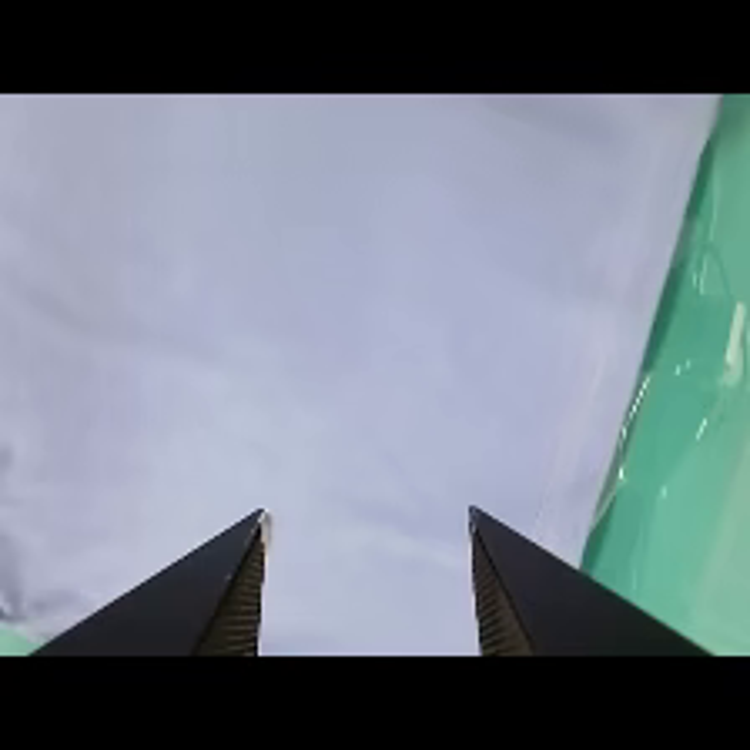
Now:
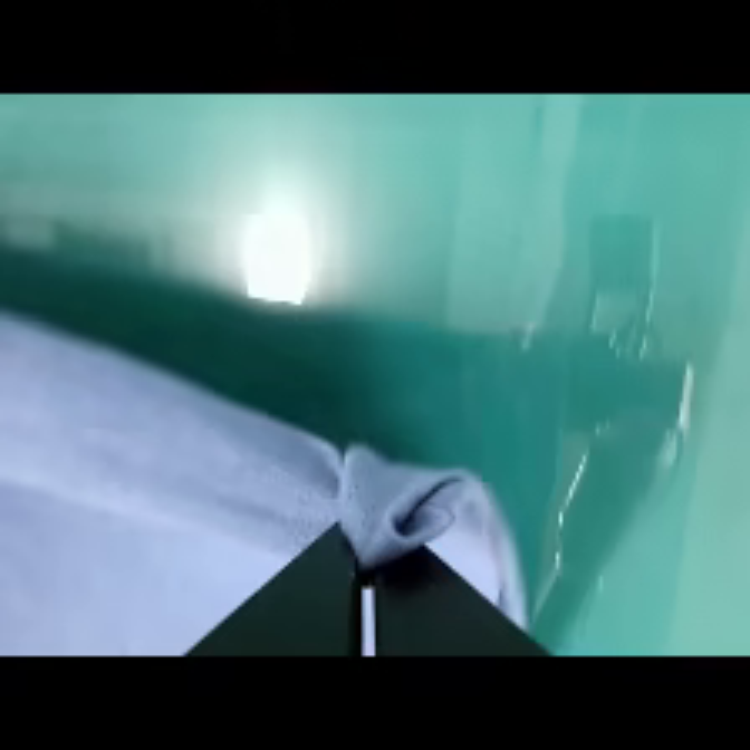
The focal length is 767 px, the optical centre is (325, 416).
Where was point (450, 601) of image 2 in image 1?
on the gripper
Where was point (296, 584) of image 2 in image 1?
on the gripper
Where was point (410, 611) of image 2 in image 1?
on the gripper
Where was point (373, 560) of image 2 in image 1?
on the gripper
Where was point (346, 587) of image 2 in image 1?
on the gripper
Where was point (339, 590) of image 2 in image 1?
on the gripper
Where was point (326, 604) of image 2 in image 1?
on the gripper
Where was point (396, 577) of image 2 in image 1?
on the gripper
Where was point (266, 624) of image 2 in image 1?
on the gripper
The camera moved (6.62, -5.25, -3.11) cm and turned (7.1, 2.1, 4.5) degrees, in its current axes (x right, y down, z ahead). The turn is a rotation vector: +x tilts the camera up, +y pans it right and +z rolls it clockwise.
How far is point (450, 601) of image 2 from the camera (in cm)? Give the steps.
In image 1: it moves with the camera, so can't triangulate
Depth by eye ≈ 12.0 cm
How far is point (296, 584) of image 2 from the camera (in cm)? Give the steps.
In image 1: it moves with the camera, so can't triangulate
Depth by eye ≈ 12.7 cm
